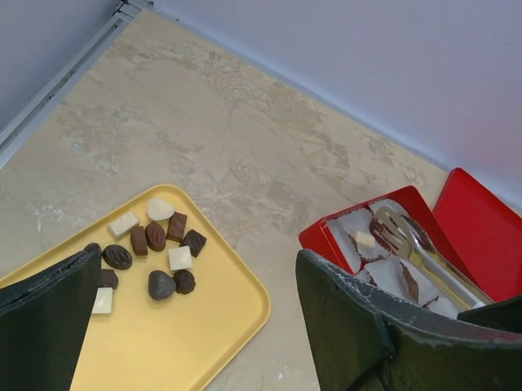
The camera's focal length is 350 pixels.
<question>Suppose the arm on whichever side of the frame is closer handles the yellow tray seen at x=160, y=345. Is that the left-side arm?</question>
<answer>yes</answer>
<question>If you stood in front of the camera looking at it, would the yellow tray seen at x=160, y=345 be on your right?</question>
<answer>yes</answer>
